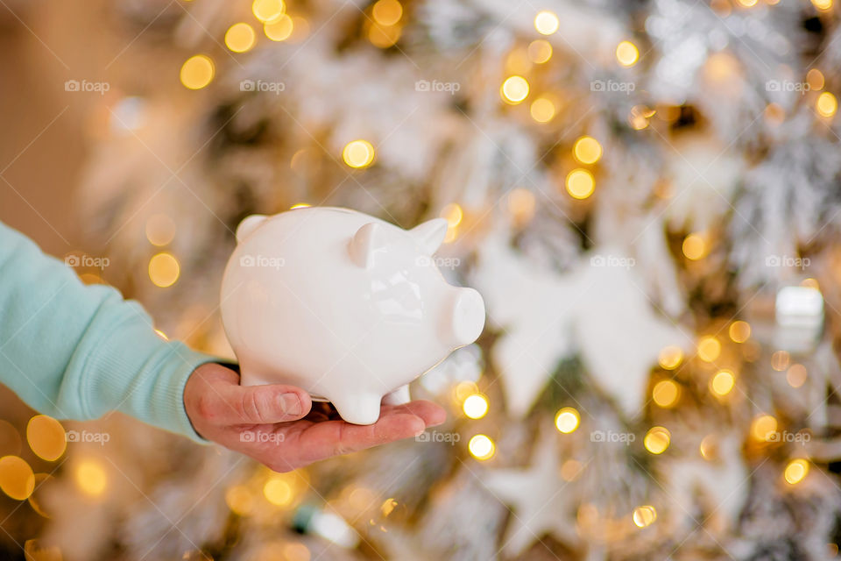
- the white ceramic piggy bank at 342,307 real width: 12.2 centimeters
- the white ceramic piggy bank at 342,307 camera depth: 54.6 centimeters
